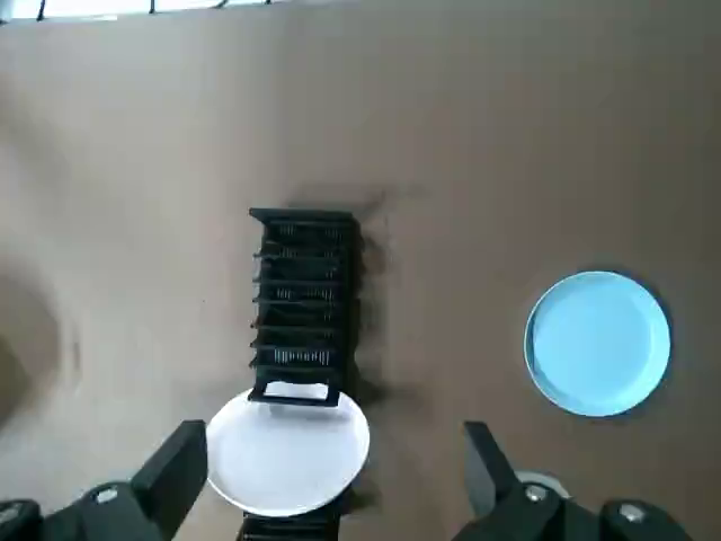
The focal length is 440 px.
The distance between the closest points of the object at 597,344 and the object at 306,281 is 218mm.
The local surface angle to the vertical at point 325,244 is 88 deg.
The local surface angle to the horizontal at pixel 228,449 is 69 deg.
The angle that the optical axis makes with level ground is 88 deg.
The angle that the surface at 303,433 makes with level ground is 59 deg.
